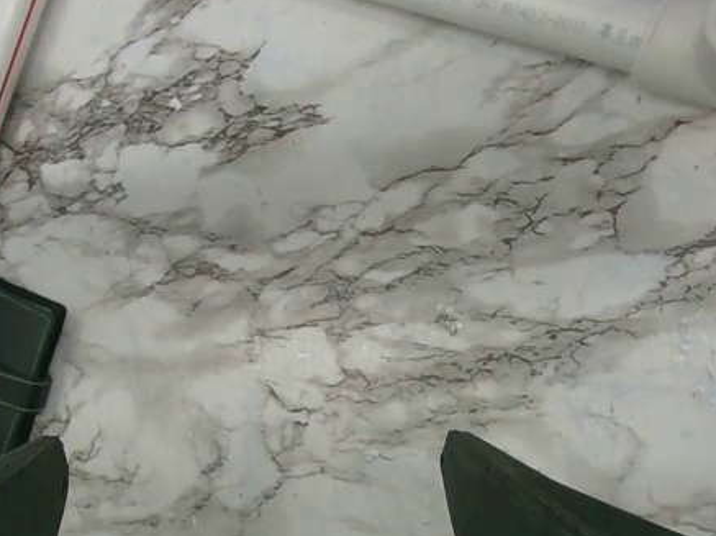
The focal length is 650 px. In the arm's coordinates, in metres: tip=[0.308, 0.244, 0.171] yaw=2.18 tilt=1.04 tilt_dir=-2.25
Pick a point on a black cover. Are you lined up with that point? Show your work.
Black cover: pixel (5, 333)
Where the gripper would land if lowered straight down: (416, 438)
Error right in the picture ≈ -0.231 m
Error up in the picture ≈ 0.062 m
Picture right, in the arm's axes = (cos(yaw), sin(yaw)) = (cos(2.18), sin(2.18)) = (-0.572, 0.820)
Picture up, in the arm's axes = (-sin(yaw), cos(yaw)) = (-0.820, -0.572)
Move = error right · picture right + error up · picture up = -0.231 · (-0.572, 0.820) + 0.062 · (-0.820, -0.572) = (0.081, -0.225) m
New position = tip + move = (0.308, 0.244) + (0.081, -0.225) = (0.389, 0.019) m
Length of the move = √(0.081² + (-0.225)²) = 0.239 m
Lined up (within 0.02 m)? 0.239 ≥ 0.02, so no
